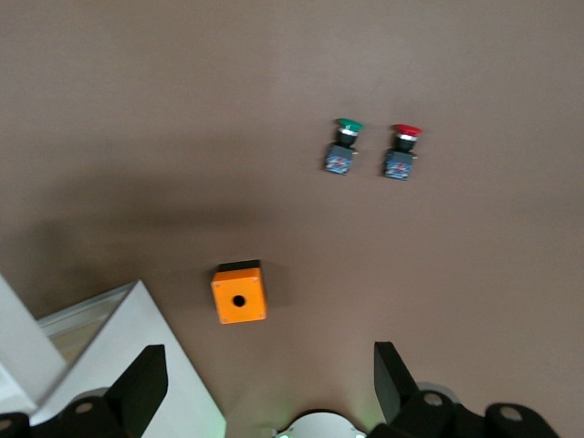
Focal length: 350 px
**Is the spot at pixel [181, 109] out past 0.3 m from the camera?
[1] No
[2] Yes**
2

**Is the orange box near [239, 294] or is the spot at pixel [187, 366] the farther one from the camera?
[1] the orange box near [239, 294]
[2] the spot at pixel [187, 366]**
2

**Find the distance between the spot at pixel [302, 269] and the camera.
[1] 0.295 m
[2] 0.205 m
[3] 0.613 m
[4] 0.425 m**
3

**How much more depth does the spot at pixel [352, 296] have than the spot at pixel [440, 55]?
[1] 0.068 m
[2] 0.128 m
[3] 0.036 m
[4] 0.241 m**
2

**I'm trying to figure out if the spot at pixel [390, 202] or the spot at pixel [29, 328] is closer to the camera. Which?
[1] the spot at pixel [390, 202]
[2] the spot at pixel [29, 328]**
2

